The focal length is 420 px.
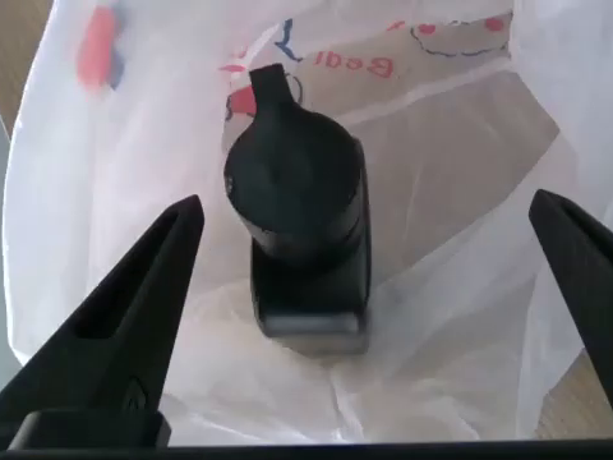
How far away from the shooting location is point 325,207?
0.323 ft

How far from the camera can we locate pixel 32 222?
122 millimetres

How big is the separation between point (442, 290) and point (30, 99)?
0.178 meters

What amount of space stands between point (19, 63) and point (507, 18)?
348mm

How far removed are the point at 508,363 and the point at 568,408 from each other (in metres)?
0.055

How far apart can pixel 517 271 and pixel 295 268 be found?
0.389 ft

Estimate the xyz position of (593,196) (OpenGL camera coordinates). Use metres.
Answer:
(0.132, 0.016, -0.182)

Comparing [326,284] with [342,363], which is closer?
[326,284]

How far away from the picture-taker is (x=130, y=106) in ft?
0.478

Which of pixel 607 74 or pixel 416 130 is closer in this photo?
pixel 607 74

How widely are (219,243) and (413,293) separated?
99 millimetres

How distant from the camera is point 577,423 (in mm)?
179

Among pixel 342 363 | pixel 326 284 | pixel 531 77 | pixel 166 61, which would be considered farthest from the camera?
pixel 531 77

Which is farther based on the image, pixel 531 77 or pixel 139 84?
pixel 531 77

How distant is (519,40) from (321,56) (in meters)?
0.122

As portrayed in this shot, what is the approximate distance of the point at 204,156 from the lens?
0.613ft

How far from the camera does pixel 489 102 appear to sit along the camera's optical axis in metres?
0.252

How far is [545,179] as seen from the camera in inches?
8.36

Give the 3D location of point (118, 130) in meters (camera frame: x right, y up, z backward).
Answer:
(-0.064, 0.034, -0.145)

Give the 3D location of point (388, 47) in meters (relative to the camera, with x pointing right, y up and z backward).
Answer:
(0.053, 0.115, -0.259)

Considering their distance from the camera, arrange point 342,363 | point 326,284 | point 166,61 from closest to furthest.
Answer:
point 326,284 < point 166,61 < point 342,363

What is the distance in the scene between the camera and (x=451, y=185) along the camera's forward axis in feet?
0.760

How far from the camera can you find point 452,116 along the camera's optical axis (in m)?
0.254
